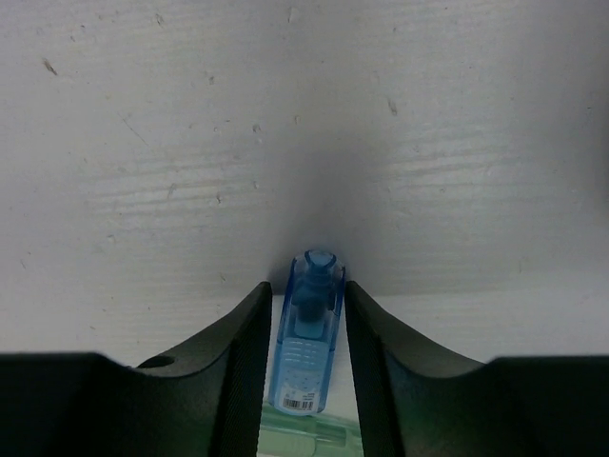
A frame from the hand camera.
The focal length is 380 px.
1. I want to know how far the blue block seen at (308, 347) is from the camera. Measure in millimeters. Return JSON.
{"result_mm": 148}
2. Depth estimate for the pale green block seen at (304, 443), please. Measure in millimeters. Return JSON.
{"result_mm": 186}
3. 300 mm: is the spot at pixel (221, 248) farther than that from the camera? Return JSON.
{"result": false}
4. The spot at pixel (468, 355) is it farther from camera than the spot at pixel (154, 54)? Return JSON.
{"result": true}
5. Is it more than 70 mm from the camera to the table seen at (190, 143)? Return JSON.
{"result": true}
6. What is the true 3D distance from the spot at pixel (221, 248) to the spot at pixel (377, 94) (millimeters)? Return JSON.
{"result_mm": 79}
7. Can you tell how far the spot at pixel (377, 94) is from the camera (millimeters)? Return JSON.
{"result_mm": 115}
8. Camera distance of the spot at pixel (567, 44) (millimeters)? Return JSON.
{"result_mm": 107}
